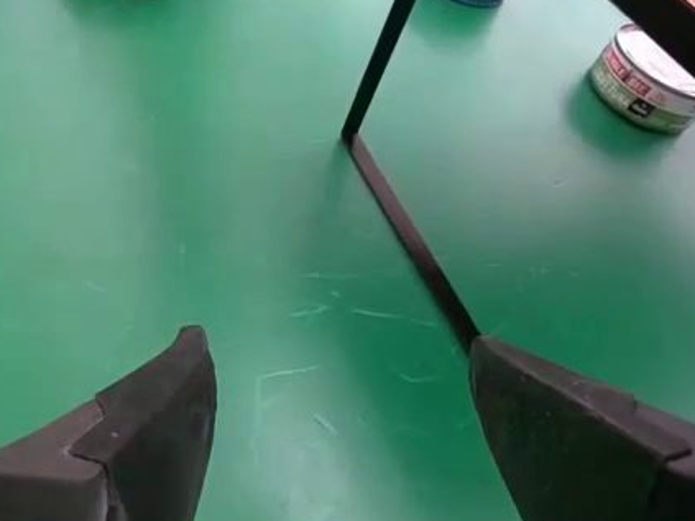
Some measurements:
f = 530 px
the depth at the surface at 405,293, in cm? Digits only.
25
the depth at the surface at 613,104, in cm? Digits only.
39
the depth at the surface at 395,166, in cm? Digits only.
29
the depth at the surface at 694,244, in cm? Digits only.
33
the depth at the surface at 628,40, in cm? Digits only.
39
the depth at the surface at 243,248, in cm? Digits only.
23
